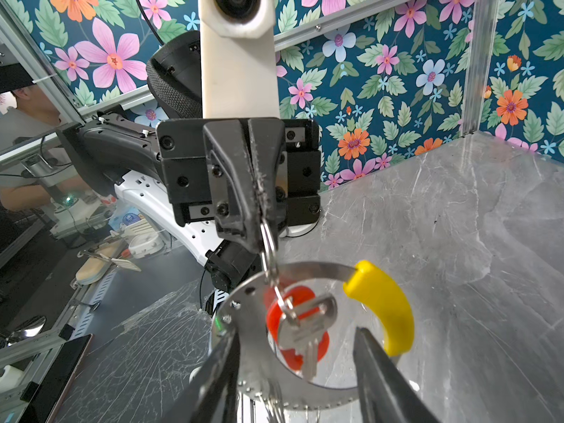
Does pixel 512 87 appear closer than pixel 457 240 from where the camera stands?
No

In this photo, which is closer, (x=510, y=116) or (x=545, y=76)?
(x=545, y=76)

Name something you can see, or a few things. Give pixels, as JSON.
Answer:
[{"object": "red-tagged key", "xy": [301, 330]}]

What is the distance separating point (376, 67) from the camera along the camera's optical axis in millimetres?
622

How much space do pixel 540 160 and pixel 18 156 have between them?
128.6cm

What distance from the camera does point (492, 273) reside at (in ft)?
1.271

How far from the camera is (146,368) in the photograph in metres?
0.482

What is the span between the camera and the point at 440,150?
26.57 inches

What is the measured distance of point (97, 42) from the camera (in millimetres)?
519

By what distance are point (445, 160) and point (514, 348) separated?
1.537ft

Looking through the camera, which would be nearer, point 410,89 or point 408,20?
point 408,20

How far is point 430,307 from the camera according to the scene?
15.13 inches

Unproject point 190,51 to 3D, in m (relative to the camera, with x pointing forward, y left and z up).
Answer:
(0.195, 0.074, 0.123)

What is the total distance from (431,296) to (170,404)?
1.539ft

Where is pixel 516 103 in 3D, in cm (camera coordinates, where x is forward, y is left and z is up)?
(57.8, -61.7, 26.6)

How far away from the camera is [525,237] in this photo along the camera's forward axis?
16.14 inches

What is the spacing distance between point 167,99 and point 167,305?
51.4cm

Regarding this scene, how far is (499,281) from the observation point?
37.4 centimetres
